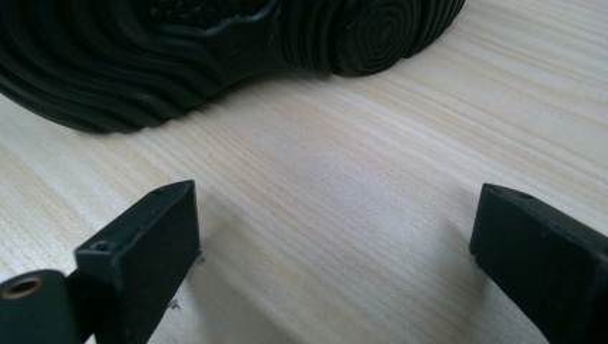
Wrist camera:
Input: How do the spot at (445, 328) and the spot at (20, 172) compare, which is closer to the camera?
Output: spot at (445, 328)
Input: Give me the range from the camera to the spot at (132, 128). I need it in cm. Leave out the unit.
Output: 11.8
Input: How much distance lies between the spot at (263, 52) and the spot at (132, 128), point to point (cm)? Leave out the unit.
Output: 5.8
